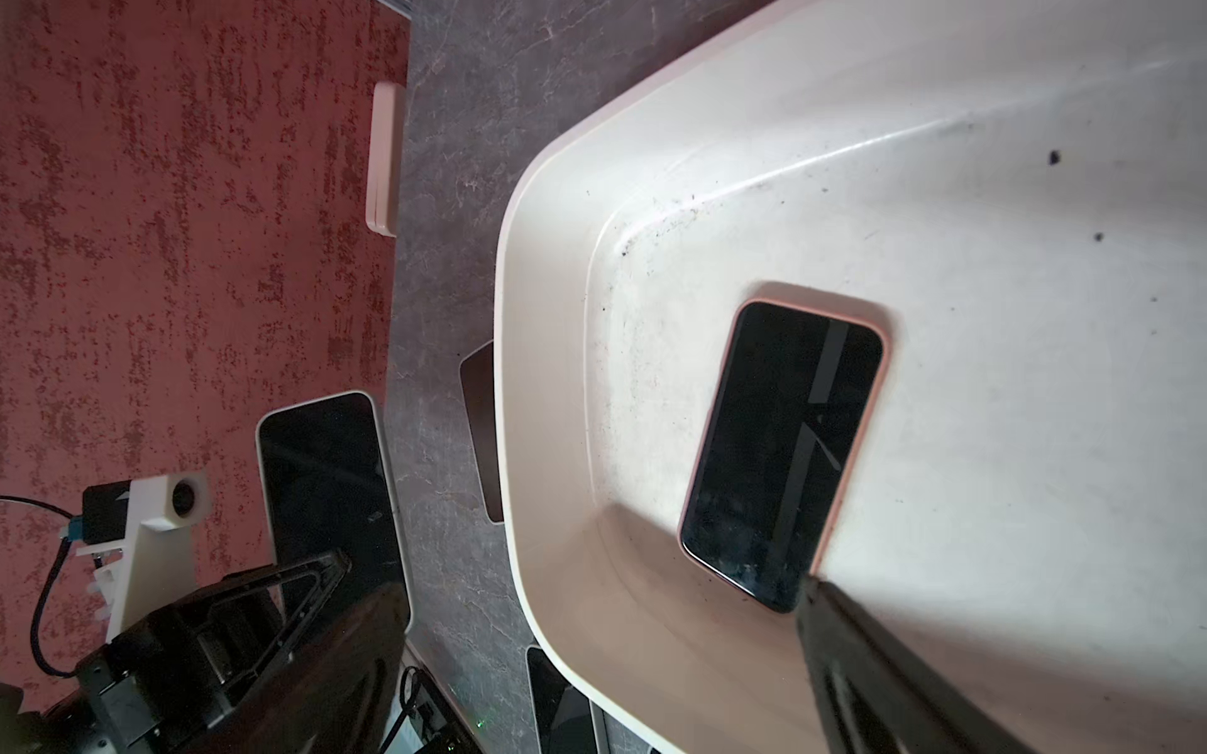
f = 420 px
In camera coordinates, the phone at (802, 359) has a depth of 223 millimetres.
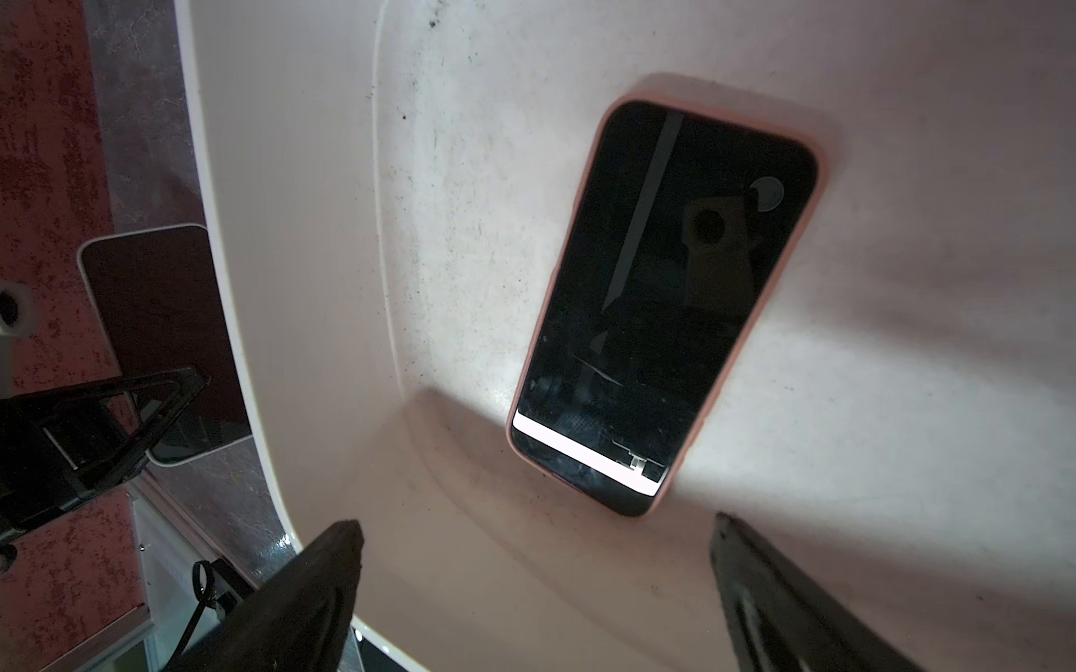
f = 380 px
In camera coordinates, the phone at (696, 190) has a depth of 136 millimetres.
